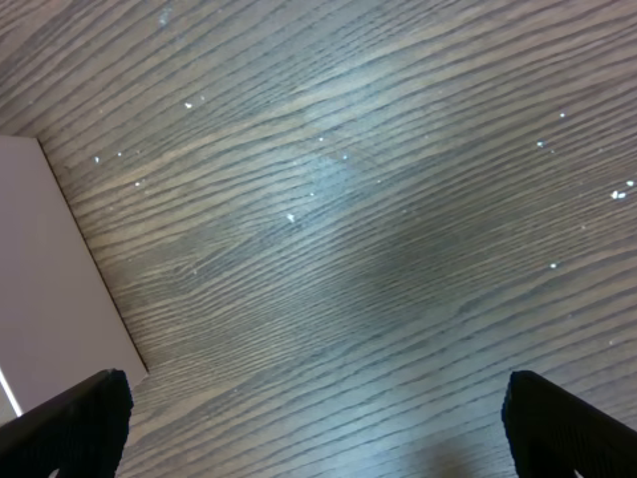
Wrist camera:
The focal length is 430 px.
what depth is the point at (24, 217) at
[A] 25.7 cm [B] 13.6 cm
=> A
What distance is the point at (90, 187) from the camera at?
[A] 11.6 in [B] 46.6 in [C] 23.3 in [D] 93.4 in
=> A
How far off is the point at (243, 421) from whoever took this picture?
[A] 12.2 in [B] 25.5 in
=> A
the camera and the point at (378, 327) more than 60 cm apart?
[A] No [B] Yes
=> A
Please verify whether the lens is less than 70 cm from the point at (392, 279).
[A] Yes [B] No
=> A
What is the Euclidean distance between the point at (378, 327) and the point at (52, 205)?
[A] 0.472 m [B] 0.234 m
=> B
